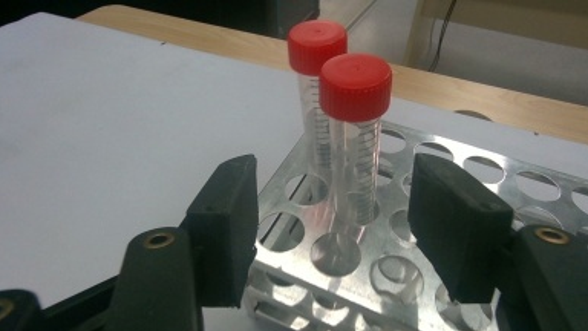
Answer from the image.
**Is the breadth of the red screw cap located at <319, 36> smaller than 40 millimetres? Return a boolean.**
true

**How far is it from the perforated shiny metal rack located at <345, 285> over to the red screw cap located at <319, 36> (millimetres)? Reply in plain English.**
Around 86 millimetres.

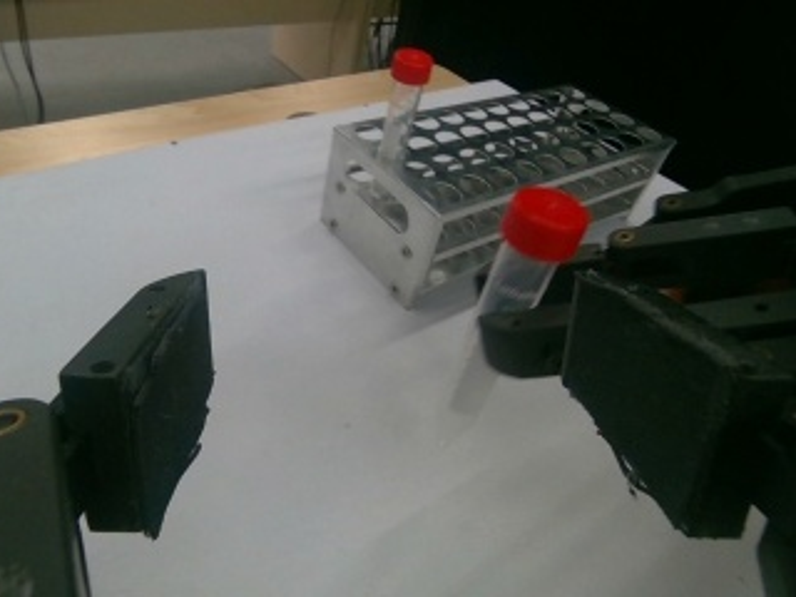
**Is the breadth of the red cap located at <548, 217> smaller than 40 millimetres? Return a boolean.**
true

